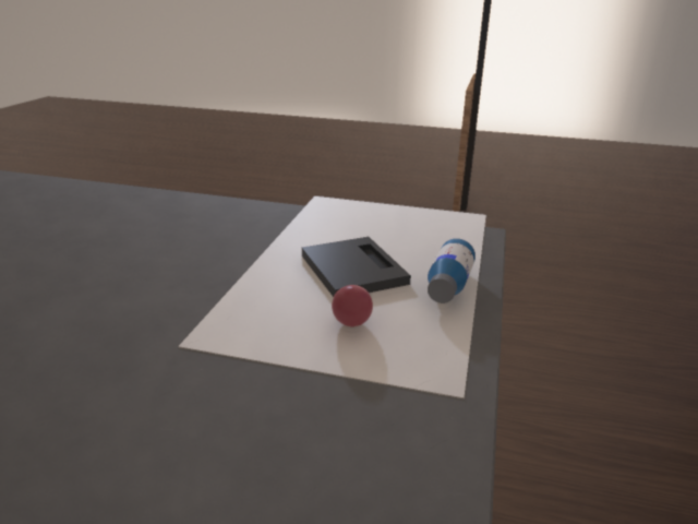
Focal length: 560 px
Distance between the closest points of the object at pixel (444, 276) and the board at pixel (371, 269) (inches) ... 0.9
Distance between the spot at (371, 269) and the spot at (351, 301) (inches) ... 4.7
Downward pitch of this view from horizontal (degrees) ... 27
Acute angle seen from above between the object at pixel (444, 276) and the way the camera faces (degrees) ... 20
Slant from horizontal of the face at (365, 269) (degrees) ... 0
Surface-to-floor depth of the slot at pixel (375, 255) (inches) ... 0.3
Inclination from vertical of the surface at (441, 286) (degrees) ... 0
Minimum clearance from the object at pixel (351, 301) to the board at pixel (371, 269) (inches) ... 1.2
